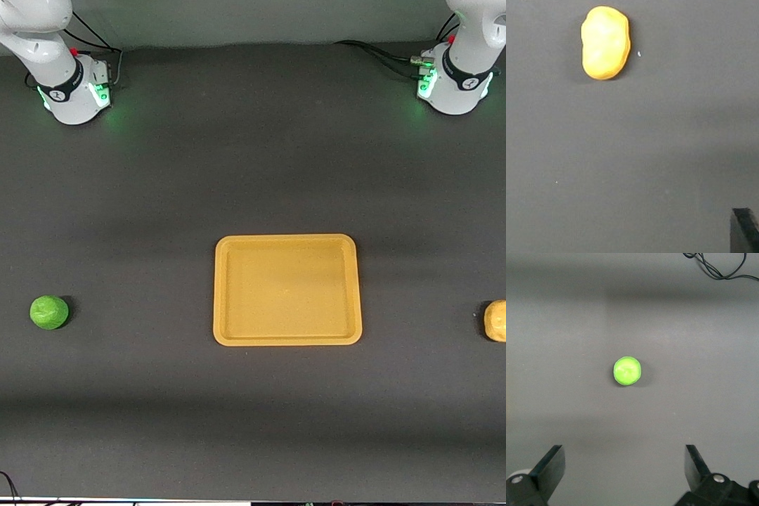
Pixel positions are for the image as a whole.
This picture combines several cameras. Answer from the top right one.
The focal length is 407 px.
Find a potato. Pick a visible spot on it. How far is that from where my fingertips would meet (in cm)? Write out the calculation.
Where the fingertips would meet: pixel (613, 236), depth ≈ 16.4 cm
Potato: pixel (605, 44), depth ≈ 49.9 cm
Forward = object depth - fingertip depth = 49.9 - 16.4 = 33.5 cm
Right of the fingertips ≈ -3.0 cm
Down from the fingertips ≈ -11.0 cm
Straight-line distance = √(forward² + right² + down²) = √(33.5² + (-3.0)² + (-11.0)²) = 35.4 cm
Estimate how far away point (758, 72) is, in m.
0.554
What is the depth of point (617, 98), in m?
0.565
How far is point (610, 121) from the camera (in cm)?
57.0
